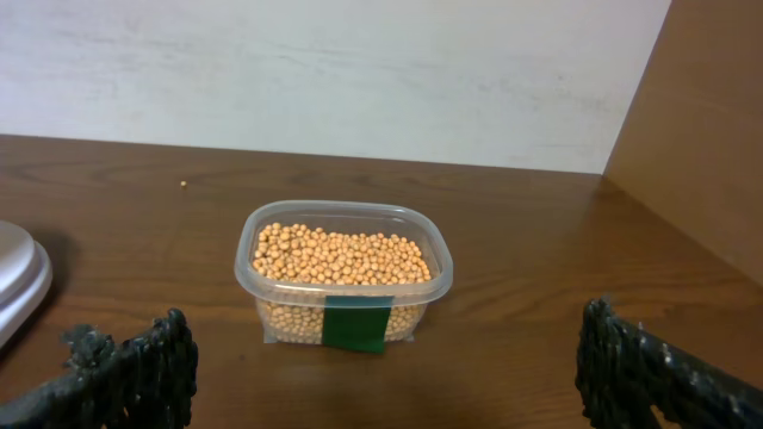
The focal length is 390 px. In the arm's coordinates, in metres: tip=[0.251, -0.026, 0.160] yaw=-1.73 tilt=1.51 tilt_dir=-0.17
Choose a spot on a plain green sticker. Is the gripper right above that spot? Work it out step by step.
Plain green sticker: at (357, 324)
Spot straight below the gripper: below the image
Error right in the image ≈ -0.001 m
Error up in the image ≈ 0.138 m
Image right, in the arm's axes = (cos(yaw), sin(yaw)) = (cos(-1.73), sin(-1.73)) = (-0.159, -0.987)
Image up, in the arm's axes = (-sin(yaw), cos(yaw)) = (0.987, -0.159)
Move = error right * image right + error up * image up = -0.001 * (-0.159, -0.987) + 0.138 * (0.987, -0.159) = (0.136, -0.021) m
Target = tip + move = (0.251, -0.026) + (0.136, -0.021) = (0.387, -0.047) m
Length of the move = sqrt(0.136^2 + (-0.021)^2) = 0.138 m
Lined up (within 0.02 m)? 0.138 >= 0.02, so no
